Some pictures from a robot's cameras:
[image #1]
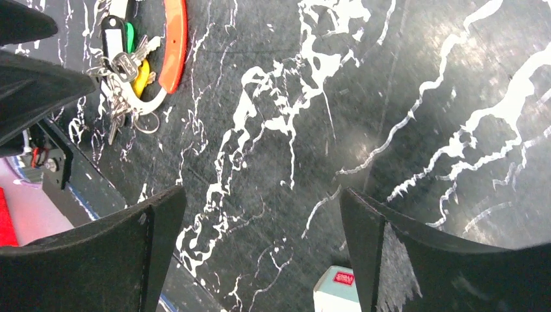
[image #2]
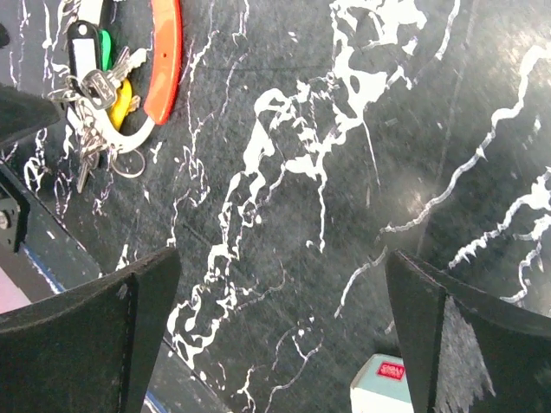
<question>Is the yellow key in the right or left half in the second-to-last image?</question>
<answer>Left.</answer>
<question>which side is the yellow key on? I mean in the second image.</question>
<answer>Left.</answer>
